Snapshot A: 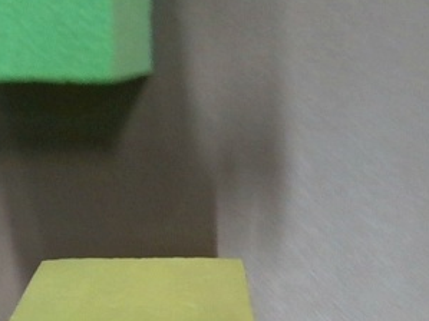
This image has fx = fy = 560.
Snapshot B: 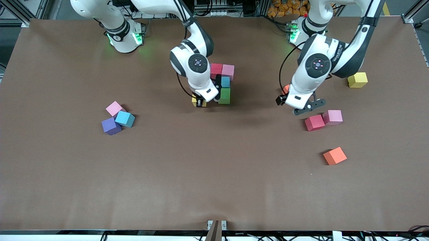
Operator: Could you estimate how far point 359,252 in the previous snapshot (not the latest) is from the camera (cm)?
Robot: 19.5cm.
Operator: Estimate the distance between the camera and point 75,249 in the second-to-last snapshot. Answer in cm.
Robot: 19.4cm.
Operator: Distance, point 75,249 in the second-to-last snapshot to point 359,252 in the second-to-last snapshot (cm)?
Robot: 9.9cm.
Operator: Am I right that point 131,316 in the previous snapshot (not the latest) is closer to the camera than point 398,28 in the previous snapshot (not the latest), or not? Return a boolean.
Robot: True
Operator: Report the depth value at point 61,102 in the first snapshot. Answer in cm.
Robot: 18.5cm.
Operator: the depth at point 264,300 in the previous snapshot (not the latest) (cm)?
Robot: 19.8cm.
